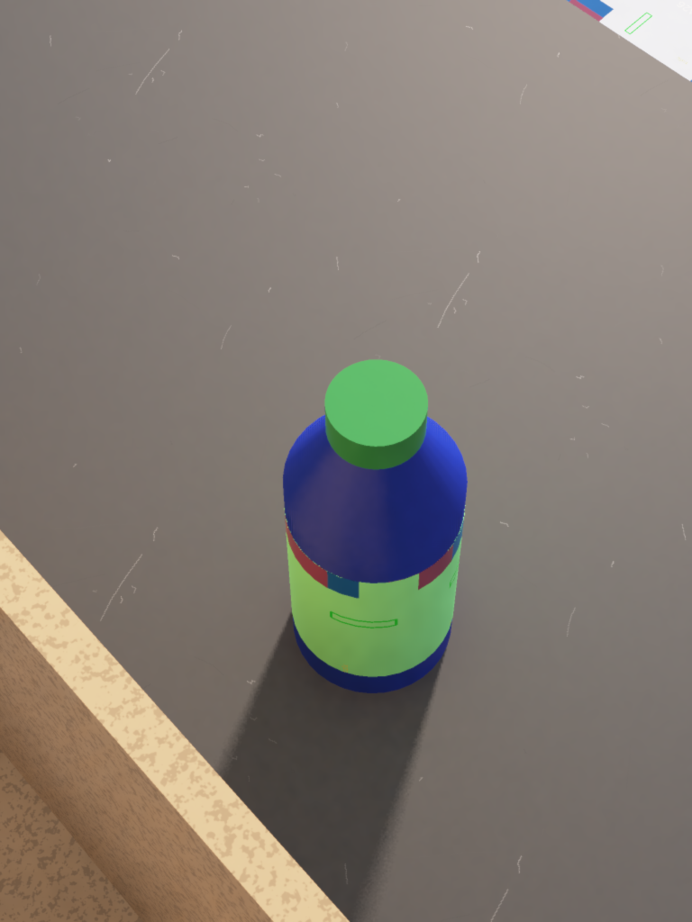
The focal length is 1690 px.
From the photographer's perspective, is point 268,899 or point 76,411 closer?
point 268,899

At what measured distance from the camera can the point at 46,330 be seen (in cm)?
68.3

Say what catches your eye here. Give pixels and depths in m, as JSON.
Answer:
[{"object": "bottle", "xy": [374, 531], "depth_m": 0.508}]

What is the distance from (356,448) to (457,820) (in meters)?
0.160

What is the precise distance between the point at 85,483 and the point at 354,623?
5.72 inches

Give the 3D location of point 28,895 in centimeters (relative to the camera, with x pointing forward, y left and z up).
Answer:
(56.2, 10.6, -14.4)

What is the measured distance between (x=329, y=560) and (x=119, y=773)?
0.148 metres

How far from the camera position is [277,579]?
0.625 m

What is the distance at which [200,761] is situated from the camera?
1.172 ft

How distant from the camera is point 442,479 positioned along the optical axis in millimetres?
514

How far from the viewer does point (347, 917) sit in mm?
561

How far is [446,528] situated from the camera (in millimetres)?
518

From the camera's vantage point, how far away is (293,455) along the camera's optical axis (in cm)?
52.8

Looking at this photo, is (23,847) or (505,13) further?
(505,13)

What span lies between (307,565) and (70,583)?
0.126 meters

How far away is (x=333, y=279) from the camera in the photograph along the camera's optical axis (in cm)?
69.5

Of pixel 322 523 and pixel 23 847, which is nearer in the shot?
pixel 322 523

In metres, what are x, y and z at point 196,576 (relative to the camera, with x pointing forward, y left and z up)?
(0.626, 0.055, -0.043)
